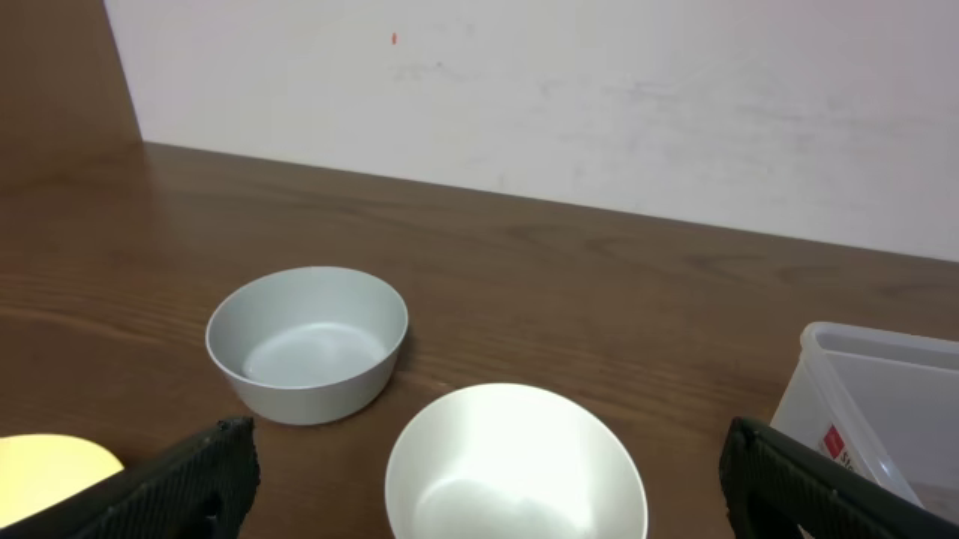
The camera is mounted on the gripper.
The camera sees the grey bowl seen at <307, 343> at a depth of 351 mm.
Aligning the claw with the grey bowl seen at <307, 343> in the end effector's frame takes 126 mm left and 129 mm down.
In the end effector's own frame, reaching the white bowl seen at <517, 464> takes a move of 21 mm right, 148 mm down and 129 mm forward.
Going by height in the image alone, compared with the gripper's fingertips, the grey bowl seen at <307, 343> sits higher.
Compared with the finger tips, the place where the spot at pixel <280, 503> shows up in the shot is lower.
